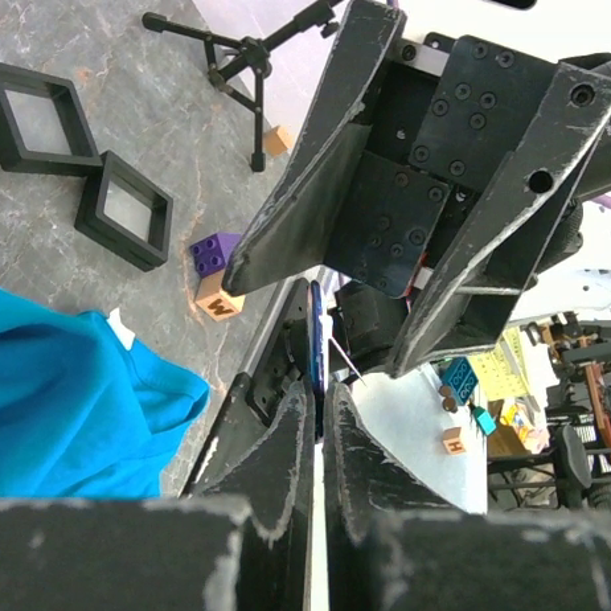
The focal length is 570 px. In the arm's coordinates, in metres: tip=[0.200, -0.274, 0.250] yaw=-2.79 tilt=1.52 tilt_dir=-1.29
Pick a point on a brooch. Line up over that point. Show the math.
Brooch: at (316, 337)
Where the gripper would land: (15, 493)
Error right in the picture: about -0.013 m (measured parallel to the ground, though from here the point appears right of the landing spot)
Error up in the picture: about 0.007 m
Picture right, in the arm's axes = (cos(yaw), sin(yaw)) = (cos(-2.79), sin(-2.79)) = (-0.939, -0.344)
Picture up, in the arm's axes = (-sin(yaw), cos(yaw)) = (0.344, -0.939)
Move = error right * picture right + error up * picture up = -0.013 * (-0.939, -0.344) + 0.007 * (0.344, -0.939) = (0.015, -0.002) m
Goal = tip + move = (0.200, -0.274) + (0.015, -0.002) = (0.215, -0.276) m
Length of the move = sqrt(0.015^2 + (-0.002)^2) = 0.015 m
Lined up before moving (within 0.02 m)? 0.015 < 0.02, so yes
